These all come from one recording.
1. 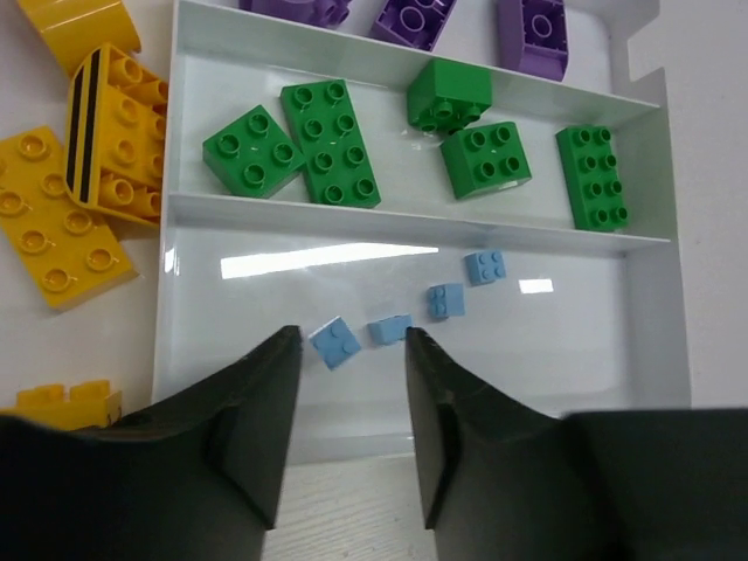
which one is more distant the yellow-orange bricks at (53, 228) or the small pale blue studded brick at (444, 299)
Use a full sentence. Between the yellow-orange bricks at (53, 228) and the small pale blue studded brick at (444, 299), the more distant from the lens is the small pale blue studded brick.
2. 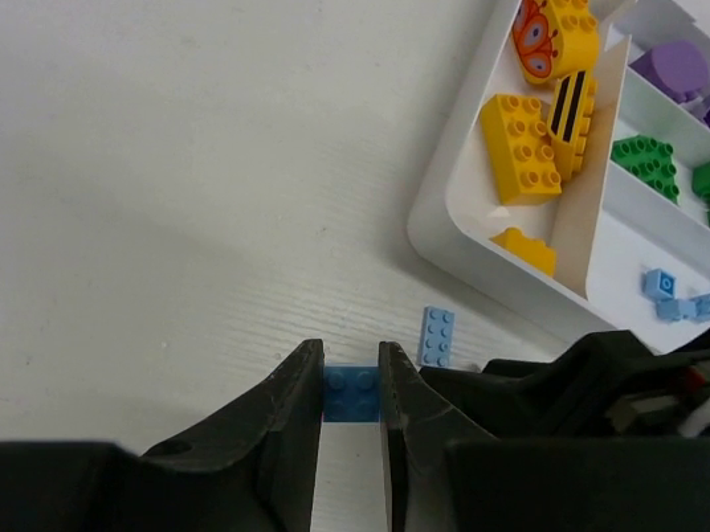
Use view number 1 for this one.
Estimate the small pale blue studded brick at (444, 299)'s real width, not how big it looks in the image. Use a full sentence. The small pale blue studded brick at (444, 299) has a width of 1.8 cm.
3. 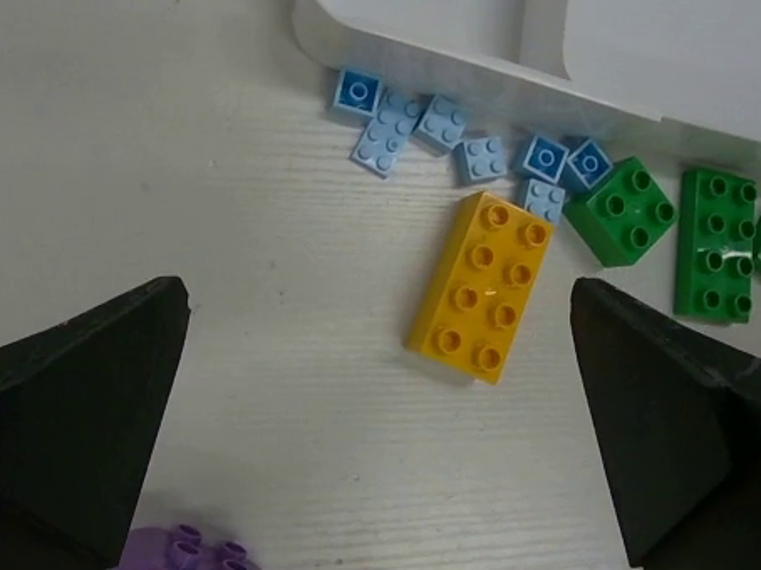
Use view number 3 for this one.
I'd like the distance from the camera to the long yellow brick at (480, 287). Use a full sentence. The depth of the long yellow brick at (480, 287) is 23.7 cm.
